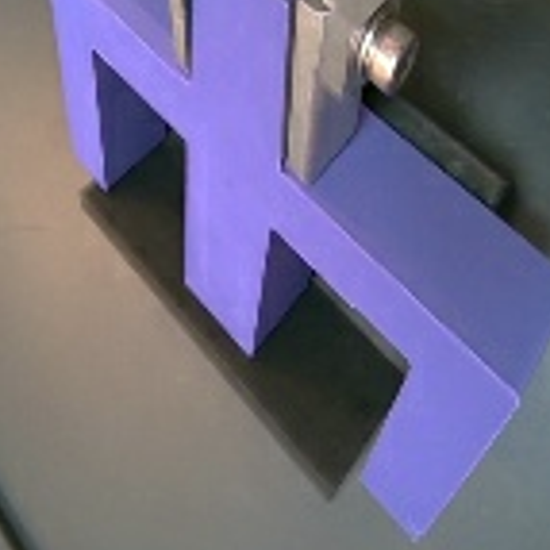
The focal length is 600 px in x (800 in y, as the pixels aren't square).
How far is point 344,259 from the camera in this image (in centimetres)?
14.0

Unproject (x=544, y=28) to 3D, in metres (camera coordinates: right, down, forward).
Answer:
(0.082, -0.056, 0.185)

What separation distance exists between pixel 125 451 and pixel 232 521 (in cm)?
5.6

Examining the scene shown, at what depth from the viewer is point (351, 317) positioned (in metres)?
0.211

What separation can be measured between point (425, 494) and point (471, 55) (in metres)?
0.103

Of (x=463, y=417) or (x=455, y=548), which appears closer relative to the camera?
(x=463, y=417)

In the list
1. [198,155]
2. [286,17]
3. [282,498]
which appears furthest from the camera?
[282,498]

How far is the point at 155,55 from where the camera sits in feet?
0.506

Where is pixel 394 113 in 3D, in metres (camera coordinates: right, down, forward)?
(0.036, -0.037, 0.181)

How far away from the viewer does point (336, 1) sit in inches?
4.31

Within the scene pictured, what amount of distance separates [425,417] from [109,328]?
161mm

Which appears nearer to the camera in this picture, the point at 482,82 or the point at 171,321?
the point at 482,82

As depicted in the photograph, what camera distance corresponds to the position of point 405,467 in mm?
163

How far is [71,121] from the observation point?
0.683 feet

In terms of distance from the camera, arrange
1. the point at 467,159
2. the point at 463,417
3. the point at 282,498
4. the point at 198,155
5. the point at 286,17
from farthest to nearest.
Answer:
the point at 282,498 → the point at 467,159 → the point at 198,155 → the point at 463,417 → the point at 286,17

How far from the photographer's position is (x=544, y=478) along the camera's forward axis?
195 mm

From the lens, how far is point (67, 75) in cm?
19.2

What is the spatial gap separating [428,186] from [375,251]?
0.067 feet

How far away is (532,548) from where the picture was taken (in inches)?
7.81

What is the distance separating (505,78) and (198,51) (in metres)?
0.103

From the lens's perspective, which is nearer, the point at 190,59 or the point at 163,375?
the point at 190,59

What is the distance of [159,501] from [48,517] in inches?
2.73

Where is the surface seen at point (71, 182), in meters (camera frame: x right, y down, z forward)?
(-0.094, -0.032, 0.270)
